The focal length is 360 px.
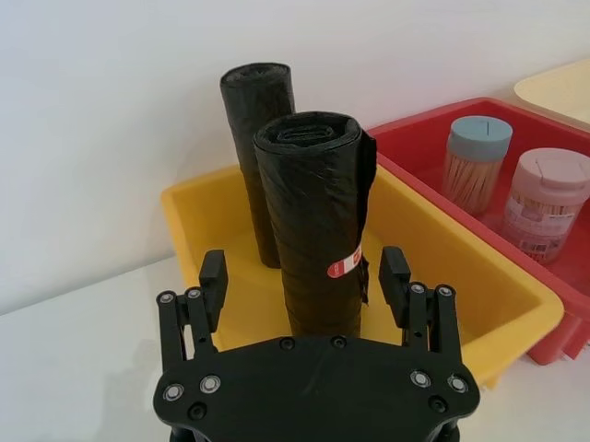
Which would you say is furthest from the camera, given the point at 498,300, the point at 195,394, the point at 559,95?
the point at 559,95

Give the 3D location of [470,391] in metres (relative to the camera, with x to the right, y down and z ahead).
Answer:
(0.052, 0.050, 0.105)

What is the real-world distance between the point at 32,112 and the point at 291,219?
0.200m

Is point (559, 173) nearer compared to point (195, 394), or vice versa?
point (195, 394)

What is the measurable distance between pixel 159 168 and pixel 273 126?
0.168 meters

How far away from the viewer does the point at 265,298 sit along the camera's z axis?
0.974ft

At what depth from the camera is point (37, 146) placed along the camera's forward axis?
0.253 meters

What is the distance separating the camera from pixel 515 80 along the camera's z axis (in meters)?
0.432

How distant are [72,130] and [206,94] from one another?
9.9cm

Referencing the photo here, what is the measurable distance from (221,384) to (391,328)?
7.39 inches

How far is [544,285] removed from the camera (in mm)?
198

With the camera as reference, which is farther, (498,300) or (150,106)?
(150,106)

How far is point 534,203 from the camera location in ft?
0.878

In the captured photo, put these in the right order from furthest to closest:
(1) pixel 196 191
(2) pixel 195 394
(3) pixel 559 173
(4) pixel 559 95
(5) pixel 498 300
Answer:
(4) pixel 559 95 → (1) pixel 196 191 → (3) pixel 559 173 → (5) pixel 498 300 → (2) pixel 195 394

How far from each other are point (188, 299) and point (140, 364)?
0.494ft

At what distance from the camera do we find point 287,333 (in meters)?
0.269

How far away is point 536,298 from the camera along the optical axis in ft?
0.636

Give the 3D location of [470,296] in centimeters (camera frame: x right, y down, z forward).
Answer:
(11.8, 4.9, 24.1)

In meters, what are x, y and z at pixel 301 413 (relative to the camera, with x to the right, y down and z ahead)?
(0.002, 0.054, 0.101)

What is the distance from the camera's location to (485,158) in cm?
31.1

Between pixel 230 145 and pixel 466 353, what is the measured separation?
9.37 inches

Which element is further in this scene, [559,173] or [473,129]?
[473,129]

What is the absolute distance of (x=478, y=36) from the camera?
0.373 m
